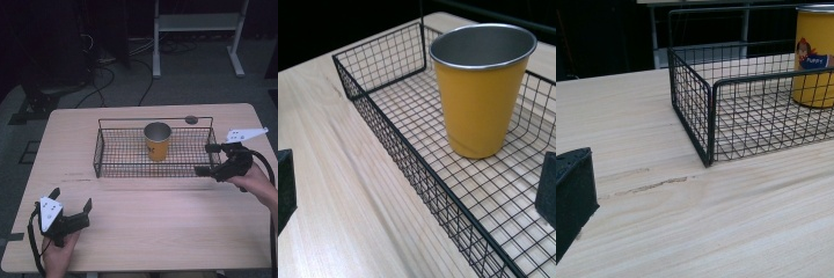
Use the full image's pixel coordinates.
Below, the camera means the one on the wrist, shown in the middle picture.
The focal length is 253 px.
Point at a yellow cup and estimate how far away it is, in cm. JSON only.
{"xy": [481, 92], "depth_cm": 19.8}
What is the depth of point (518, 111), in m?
0.310
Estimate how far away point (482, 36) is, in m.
0.244
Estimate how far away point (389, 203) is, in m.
0.250
